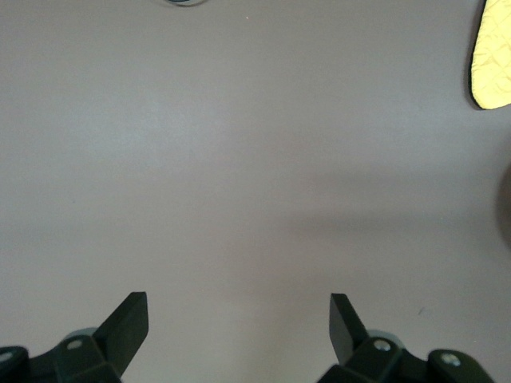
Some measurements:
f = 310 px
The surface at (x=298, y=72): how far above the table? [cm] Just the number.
0.0

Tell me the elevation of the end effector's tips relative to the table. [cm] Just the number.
45.1

